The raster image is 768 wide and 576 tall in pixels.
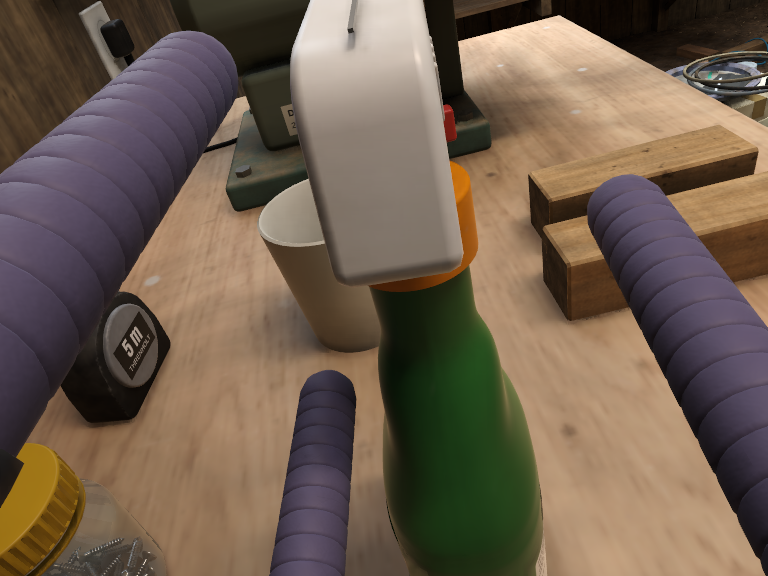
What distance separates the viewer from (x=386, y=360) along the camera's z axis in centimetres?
15.7

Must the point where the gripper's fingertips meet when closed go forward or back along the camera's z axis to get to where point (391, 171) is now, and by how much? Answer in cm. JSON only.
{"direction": "back", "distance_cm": 4.9}

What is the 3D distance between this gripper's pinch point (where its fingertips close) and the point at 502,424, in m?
0.07

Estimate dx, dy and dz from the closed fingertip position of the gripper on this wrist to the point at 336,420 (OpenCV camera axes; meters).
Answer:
(-0.013, 0.049, 0.011)

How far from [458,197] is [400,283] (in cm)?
2.4

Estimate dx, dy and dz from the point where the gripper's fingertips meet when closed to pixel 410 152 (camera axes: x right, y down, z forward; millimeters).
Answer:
(4, -8, -50)

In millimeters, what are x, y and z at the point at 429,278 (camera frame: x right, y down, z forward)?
(10, -2, 128)

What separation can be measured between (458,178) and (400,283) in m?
0.03

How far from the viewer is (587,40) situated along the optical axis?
0.73 m

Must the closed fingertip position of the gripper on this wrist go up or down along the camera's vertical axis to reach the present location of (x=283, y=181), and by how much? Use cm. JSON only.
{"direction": "up", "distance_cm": 8.8}

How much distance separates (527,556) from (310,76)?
0.15 metres

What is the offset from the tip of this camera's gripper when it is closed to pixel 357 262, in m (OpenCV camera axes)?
(-0.005, 0.009, -0.042)

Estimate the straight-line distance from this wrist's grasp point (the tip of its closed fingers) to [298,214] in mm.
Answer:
234

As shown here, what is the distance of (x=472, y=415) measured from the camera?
15.2cm

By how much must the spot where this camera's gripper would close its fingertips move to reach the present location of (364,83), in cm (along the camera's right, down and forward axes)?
(-0.4, -1.9, -5.3)

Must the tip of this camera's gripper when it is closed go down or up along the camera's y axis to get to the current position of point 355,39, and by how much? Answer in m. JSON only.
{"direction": "up", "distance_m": 0.027}

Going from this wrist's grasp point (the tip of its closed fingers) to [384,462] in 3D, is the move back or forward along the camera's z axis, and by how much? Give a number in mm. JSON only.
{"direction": "forward", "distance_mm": 40}

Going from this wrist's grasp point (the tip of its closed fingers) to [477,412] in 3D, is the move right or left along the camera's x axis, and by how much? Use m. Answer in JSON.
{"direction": "right", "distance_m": 0.025}

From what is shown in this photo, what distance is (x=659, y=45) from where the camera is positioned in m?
3.05

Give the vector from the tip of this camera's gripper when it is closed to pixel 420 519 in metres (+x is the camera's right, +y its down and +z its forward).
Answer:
(0.010, 0.080, 0.020)
